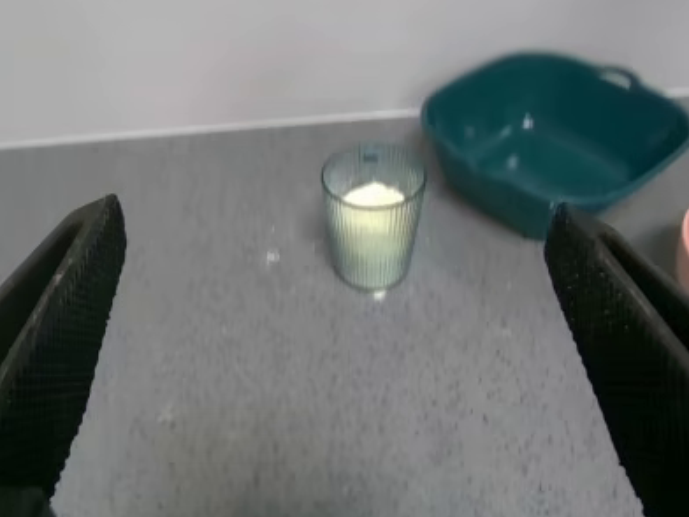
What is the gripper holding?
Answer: Nothing, it's empty.
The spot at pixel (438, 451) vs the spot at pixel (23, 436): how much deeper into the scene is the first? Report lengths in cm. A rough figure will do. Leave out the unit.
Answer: 34
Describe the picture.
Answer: Two dark gripper fingers are open over a speckled grey surface with a ribbed glass holding something pale, a teal tub, and part of a pink object at the right edge.
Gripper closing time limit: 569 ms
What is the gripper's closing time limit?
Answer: 569 ms
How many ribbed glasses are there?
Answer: There is one ribbed glass.
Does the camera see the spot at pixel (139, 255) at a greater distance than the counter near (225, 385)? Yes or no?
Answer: yes
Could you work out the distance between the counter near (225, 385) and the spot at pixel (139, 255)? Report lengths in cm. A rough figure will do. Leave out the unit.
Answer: 18
